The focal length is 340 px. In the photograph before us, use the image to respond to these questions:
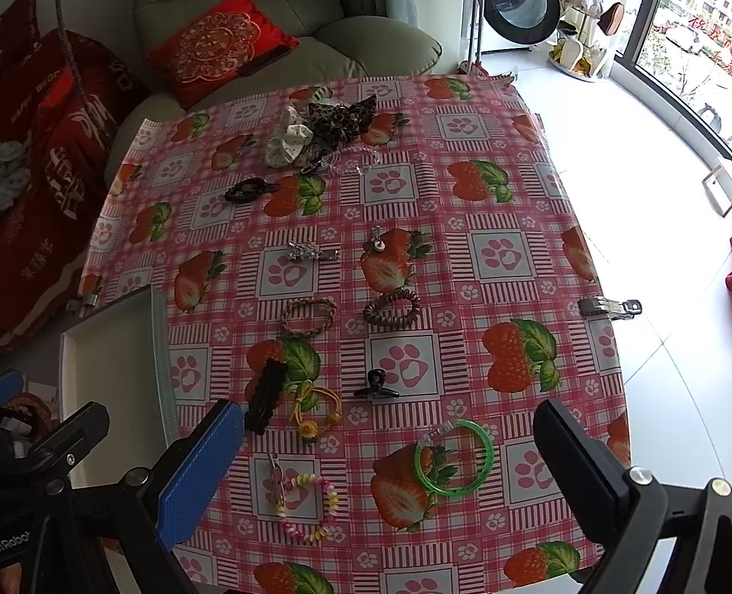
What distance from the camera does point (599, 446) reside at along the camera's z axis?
0.073 meters

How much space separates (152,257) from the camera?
438 millimetres

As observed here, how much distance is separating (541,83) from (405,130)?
1.600m

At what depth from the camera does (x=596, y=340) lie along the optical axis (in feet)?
1.064

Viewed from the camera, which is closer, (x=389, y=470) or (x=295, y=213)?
(x=389, y=470)

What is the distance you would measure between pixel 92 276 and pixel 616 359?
77.0 cm

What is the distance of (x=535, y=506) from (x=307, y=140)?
21.67 inches

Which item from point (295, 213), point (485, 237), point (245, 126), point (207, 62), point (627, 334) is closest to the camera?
point (485, 237)

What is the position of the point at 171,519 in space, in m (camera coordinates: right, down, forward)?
(-0.050, 0.055, 0.062)

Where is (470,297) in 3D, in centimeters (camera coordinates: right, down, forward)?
(11.2, 0.1, 36.0)

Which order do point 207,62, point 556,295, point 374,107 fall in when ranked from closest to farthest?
point 556,295
point 374,107
point 207,62

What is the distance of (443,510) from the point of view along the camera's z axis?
27.4 cm

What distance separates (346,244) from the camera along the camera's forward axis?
405 mm

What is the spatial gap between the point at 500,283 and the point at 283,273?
25.0cm

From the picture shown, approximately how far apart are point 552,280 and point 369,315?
0.218 m

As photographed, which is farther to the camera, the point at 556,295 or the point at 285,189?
the point at 285,189

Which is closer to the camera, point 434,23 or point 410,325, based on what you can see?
point 410,325

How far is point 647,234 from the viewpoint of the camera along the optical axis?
1.009m

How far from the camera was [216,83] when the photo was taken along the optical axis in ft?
2.655

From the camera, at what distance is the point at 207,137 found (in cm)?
54.5

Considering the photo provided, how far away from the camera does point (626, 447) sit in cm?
26.7

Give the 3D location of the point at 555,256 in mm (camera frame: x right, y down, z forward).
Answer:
(231, -51, 373)

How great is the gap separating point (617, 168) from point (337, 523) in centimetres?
165.4
